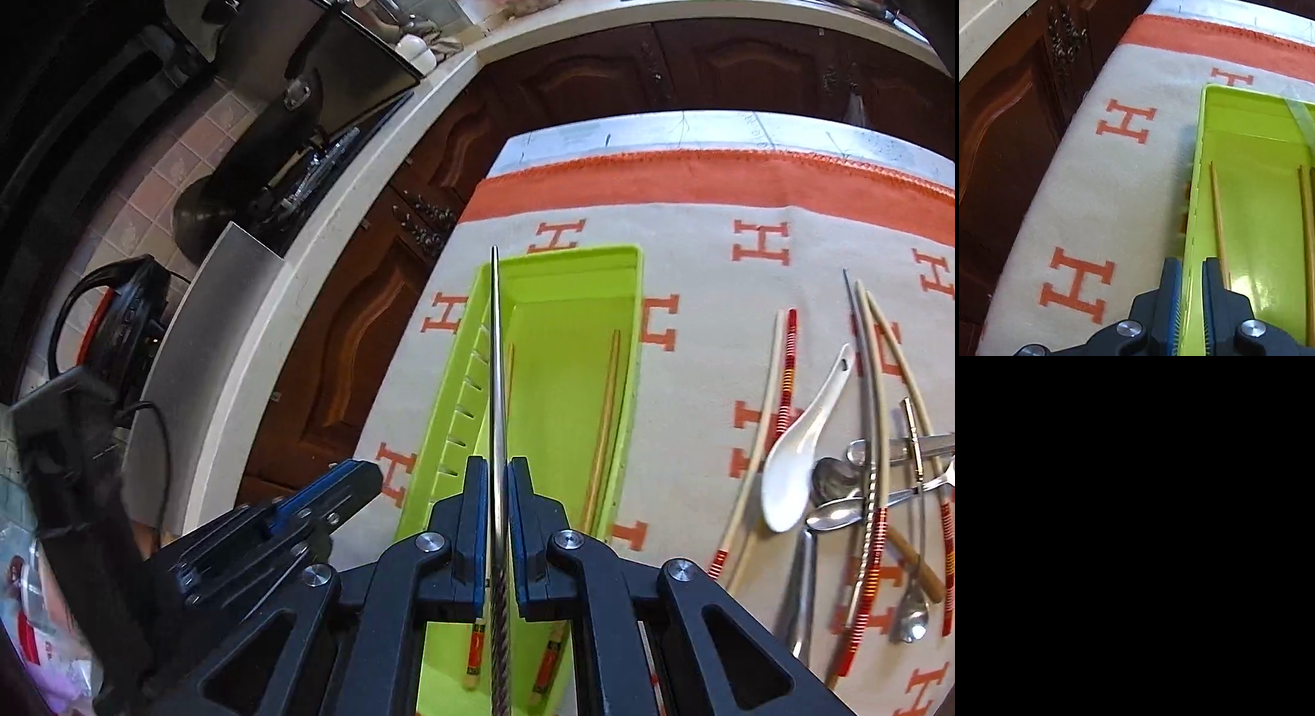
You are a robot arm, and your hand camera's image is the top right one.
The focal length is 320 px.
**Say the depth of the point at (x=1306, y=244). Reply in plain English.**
The camera sees the point at (x=1306, y=244) at a depth of 21.1 cm.

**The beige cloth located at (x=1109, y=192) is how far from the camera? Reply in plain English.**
The beige cloth located at (x=1109, y=192) lies at roughly 24.6 cm from the camera.

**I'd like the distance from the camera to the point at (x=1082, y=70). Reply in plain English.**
In this image, the depth of the point at (x=1082, y=70) is roughly 54.5 cm.

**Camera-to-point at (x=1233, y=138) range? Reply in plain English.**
The point at (x=1233, y=138) is at a depth of 26.7 cm.

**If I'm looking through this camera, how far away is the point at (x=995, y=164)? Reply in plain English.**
Measured from the camera, the point at (x=995, y=164) is 36.7 cm away.

